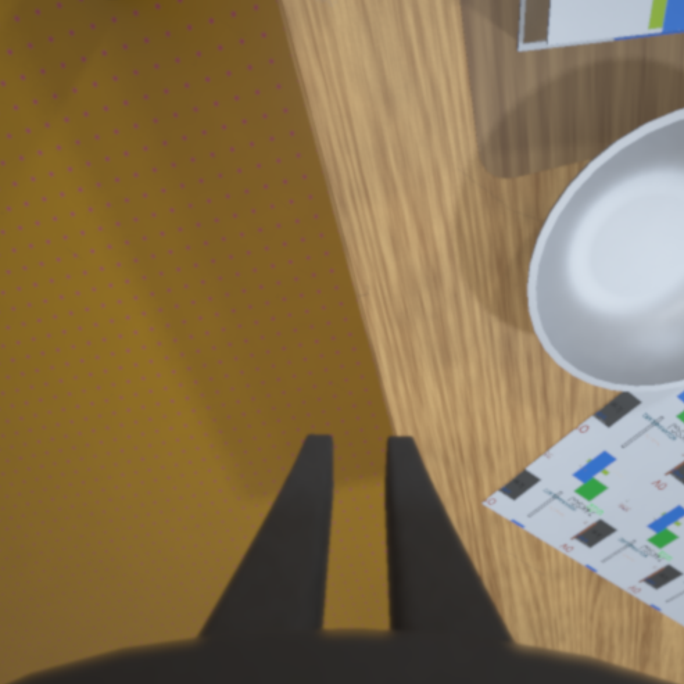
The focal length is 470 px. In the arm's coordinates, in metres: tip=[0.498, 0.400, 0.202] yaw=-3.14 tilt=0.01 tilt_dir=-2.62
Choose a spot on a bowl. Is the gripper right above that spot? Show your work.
Bowl: pixel (652, 255)
Going straight down, the gripper lands at: (362, 261)
Gap right in the picture ≈ 0.121 m
Gap up in the picture ≈ 0.006 m
Picture right, in the arm's axes = (cos(yaw), sin(yaw)) = (cos(-3.14), sin(-3.14)) = (-1.000, -0.002)
Picture up, in the arm's axes = (-sin(yaw), cos(yaw)) = (0.002, -1.000)
Move = gap right × picture right + gap up × picture up = 0.121 × (-1.000, -0.002) + 0.006 × (0.002, -1.000) = (-0.121, -0.006) m
New position = tip + move = (0.498, 0.400) + (-0.121, -0.006) = (0.377, 0.394) m
Distance to move = √((-0.121)² + (-0.006)²) = 0.121 m
Lined up (within 0.02 m)? 0.121 ≥ 0.02, so no
